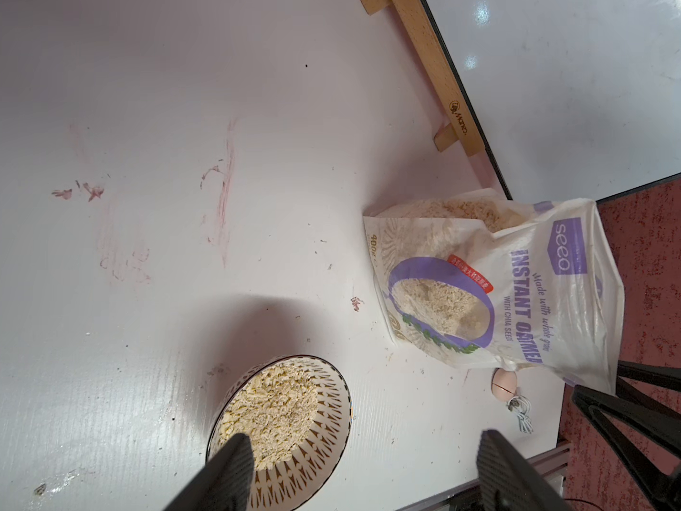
Q: the point at (340, 470) vs the point at (540, 413), which is further away
A: point at (540, 413)
Q: Give me the range from the camera to the point at (158, 139). I need it in millimeters. Digits only.
A: 244
Q: From where the camera stands, is the point at (665, 213) or the point at (565, 303) closer?
A: point at (565, 303)
